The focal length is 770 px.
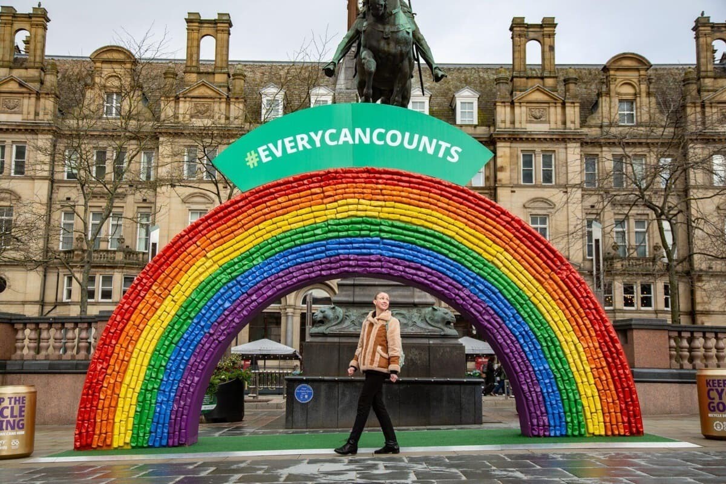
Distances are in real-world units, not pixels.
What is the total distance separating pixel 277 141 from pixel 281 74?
42444 mm

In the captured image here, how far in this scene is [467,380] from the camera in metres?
14.1

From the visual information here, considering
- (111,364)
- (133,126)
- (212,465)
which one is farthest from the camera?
(133,126)

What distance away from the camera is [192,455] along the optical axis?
9.06 meters

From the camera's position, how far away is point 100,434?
961cm

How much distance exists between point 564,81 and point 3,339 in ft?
134

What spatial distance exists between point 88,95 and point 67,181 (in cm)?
552

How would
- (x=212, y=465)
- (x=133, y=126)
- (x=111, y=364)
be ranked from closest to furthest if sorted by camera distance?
(x=212, y=465), (x=111, y=364), (x=133, y=126)

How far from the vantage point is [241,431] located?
44.5 ft

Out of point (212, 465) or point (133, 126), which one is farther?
point (133, 126)

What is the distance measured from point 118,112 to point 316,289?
77.7 feet

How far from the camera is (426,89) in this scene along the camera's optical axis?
4988 cm

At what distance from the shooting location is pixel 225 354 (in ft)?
90.8

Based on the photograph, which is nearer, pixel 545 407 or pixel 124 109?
pixel 545 407

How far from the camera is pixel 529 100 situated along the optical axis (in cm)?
4678

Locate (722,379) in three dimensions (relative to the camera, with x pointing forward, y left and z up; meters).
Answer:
(10.16, -4.72, -1.80)

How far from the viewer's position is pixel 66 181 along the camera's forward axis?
4659 centimetres

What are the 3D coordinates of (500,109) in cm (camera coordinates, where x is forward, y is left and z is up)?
(4675, -832, 803)

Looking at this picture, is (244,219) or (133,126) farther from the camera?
(133,126)

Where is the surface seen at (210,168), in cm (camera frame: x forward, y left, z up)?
(4172, 821, 397)

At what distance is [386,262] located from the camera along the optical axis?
33.1ft

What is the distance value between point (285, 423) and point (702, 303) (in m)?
36.6

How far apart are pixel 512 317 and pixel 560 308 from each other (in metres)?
0.63
